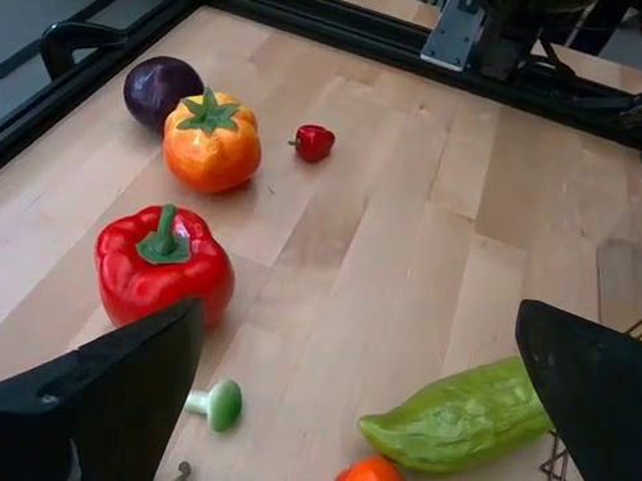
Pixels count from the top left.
From the camera's view, would pushing the red pepper at (165, 261) on its right side make it slide toward the green cucumber? Answer in JSON. -> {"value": "no"}
For a viewer looking at a mirror reflection of this photo, which item sits on the left-hand side, the green cucumber or the red pepper at (165, 261)? Answer in JSON. -> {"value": "the green cucumber"}
Which of the red pepper at (165, 261) or the green cucumber would a wiper moving downward from the image's top border reach sooner? Answer in JSON. -> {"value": "the red pepper"}
